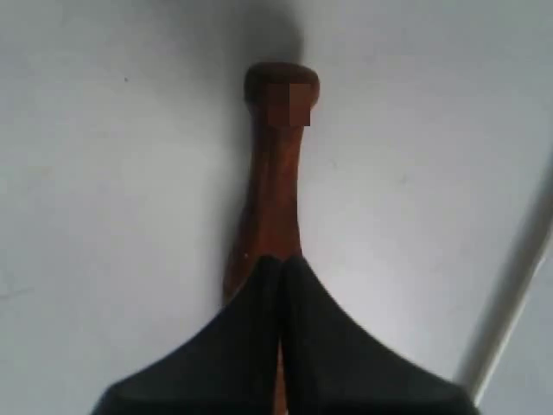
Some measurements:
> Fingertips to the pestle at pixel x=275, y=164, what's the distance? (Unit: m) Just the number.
0.045
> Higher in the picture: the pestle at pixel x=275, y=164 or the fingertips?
the pestle at pixel x=275, y=164
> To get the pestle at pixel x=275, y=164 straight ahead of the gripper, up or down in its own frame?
up
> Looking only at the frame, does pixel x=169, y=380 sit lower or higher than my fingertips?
lower
